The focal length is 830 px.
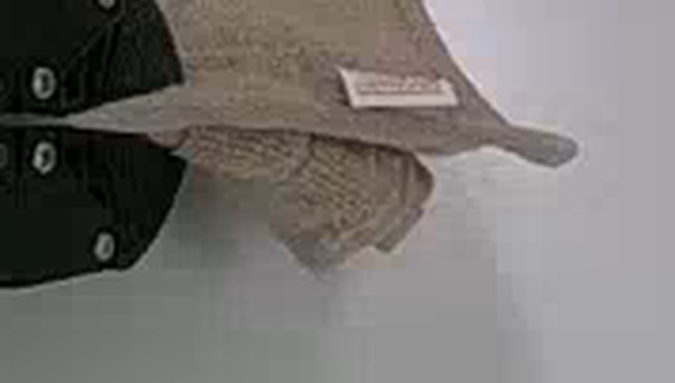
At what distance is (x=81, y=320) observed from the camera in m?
0.22

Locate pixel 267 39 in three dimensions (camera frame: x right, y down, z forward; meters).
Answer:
(-0.021, -0.048, 0.261)

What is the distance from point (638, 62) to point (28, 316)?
0.873 feet

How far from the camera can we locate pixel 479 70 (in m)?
0.31

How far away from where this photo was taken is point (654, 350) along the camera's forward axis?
28.7cm

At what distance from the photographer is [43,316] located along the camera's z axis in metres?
0.21

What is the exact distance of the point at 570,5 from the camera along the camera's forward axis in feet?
1.16

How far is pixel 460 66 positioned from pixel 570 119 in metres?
0.05

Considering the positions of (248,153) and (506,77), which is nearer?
(248,153)

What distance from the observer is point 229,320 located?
0.23 metres

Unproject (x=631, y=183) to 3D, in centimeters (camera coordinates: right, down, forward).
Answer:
(11.8, -0.3, 31.9)

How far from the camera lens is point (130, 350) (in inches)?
8.60

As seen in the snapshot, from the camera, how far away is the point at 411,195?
0.807ft

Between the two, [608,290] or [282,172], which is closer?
[282,172]

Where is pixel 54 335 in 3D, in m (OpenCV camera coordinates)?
(-0.066, 0.034, 0.213)

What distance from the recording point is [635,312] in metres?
0.29

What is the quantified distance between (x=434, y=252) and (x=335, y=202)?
0.05 metres

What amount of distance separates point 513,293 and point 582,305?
2.9 cm

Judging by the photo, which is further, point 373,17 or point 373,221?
point 373,17

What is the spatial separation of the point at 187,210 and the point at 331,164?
1.64 inches
